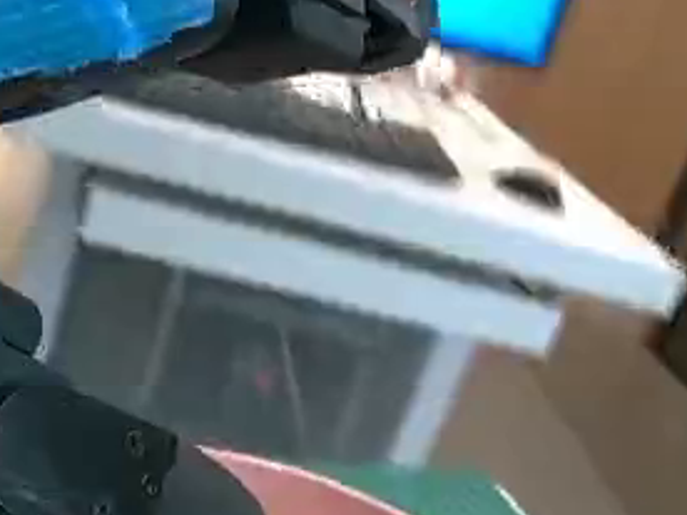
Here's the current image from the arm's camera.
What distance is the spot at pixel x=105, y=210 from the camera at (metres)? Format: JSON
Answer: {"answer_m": 0.947}
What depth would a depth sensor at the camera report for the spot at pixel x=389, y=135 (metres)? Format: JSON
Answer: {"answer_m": 1.161}
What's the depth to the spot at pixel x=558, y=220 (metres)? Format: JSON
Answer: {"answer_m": 1.098}
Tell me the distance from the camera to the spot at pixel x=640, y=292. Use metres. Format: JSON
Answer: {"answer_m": 1.045}
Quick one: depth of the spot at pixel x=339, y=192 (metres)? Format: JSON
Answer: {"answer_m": 0.975}
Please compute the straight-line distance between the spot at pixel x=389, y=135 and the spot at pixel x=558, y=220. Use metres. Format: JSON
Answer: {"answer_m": 0.216}
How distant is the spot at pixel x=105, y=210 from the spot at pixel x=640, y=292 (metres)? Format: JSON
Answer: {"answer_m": 0.554}
